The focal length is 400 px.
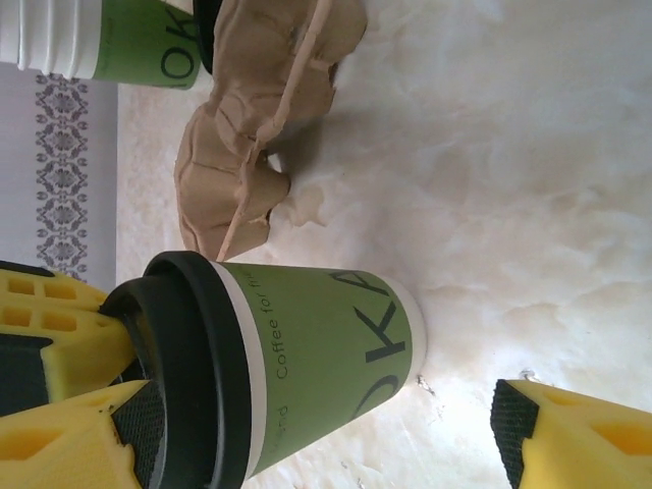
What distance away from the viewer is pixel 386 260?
0.681 feet

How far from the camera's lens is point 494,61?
0.161 m

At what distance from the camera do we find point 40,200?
63.2 cm

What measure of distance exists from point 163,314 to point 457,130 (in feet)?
0.457

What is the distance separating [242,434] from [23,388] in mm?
67

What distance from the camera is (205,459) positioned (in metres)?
0.116

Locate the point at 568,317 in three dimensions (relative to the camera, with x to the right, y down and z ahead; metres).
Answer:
(0.087, 0.024, 0.142)

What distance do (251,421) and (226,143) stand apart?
178 millimetres

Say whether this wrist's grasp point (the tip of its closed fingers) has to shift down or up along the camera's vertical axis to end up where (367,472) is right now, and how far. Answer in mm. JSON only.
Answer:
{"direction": "down", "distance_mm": 89}

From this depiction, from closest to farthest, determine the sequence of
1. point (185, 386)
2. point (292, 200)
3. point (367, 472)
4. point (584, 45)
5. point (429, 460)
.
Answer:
1. point (185, 386)
2. point (584, 45)
3. point (429, 460)
4. point (367, 472)
5. point (292, 200)

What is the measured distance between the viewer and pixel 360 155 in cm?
22.1

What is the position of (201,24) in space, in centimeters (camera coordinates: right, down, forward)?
(-9.8, -17.6, 31.2)

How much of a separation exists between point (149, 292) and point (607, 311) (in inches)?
5.98

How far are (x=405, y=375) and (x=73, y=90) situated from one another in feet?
2.354

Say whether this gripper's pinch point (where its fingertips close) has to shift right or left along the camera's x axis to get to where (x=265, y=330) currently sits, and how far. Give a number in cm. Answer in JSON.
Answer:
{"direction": "left", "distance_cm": 2.0}

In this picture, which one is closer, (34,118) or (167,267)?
(167,267)

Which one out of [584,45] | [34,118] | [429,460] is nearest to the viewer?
[584,45]

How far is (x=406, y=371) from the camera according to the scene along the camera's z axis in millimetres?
180

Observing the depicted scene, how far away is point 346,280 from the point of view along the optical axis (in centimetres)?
17.5

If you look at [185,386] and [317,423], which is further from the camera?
[317,423]

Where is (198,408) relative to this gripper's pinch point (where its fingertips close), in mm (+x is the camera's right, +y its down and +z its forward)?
(-37, 10, 21)

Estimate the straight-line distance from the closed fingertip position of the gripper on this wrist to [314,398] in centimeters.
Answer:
4.5

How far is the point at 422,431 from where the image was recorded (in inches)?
7.56

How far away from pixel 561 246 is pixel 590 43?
7.0cm

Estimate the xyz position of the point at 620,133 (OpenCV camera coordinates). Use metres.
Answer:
(0.096, -0.037, 0.129)

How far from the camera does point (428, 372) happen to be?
189 mm

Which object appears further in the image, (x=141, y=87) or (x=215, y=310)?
(x=141, y=87)
